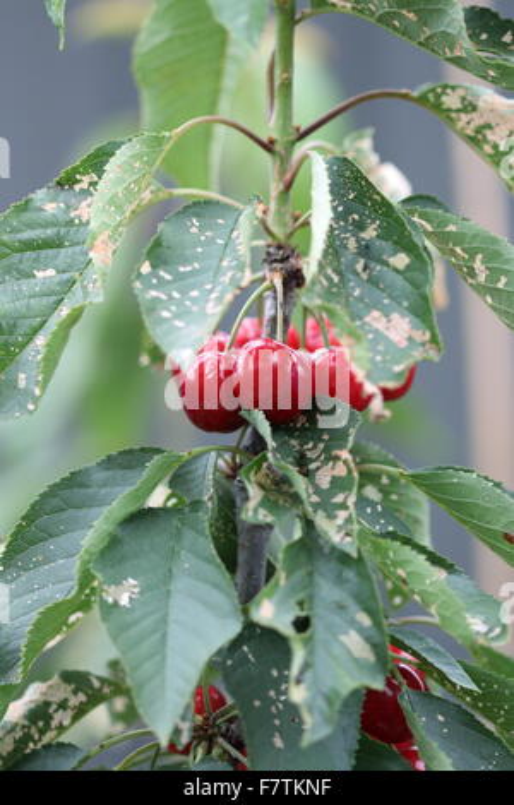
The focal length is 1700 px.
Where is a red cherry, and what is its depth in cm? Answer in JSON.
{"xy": [274, 379], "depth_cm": 51.1}
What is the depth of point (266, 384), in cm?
51.2
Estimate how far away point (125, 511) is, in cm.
49.5
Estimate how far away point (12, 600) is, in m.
0.531
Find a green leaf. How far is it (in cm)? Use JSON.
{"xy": [165, 607], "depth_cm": 47.0}
